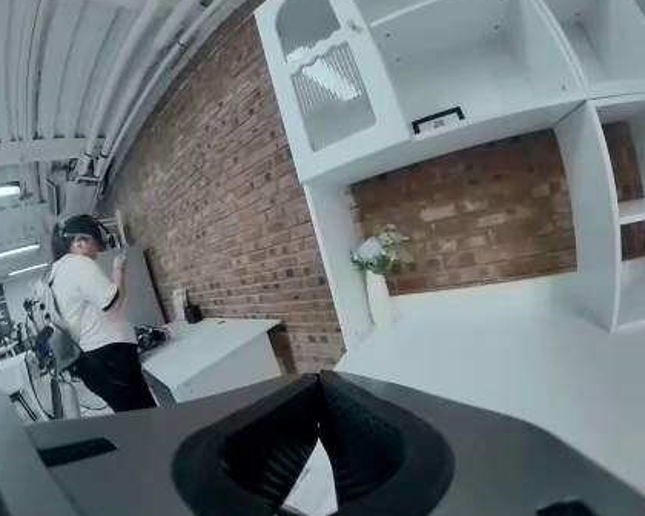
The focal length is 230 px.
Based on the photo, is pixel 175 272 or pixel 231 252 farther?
pixel 175 272

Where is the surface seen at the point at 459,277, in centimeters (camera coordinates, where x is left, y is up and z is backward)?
(-46.8, -6.6, -72.3)

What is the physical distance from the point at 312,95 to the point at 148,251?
222.7 cm

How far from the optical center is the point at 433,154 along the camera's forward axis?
23.56 inches

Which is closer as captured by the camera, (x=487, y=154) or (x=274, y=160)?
(x=487, y=154)

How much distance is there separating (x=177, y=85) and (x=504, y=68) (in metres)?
1.884

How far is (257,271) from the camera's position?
3.961ft

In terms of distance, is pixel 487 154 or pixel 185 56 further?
pixel 185 56

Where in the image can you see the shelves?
[493, 36]

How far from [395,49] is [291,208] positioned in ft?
2.325

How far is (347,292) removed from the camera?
2.267ft

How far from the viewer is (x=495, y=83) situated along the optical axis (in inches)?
18.80

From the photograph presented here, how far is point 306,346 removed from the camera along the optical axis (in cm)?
115.6

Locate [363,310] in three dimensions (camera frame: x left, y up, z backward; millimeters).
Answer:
(-135, -176, -754)

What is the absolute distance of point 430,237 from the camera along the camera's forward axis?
0.746 m

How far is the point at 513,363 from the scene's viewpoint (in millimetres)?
386

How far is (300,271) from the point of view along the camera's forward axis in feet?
3.488

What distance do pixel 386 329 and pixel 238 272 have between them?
0.898 metres
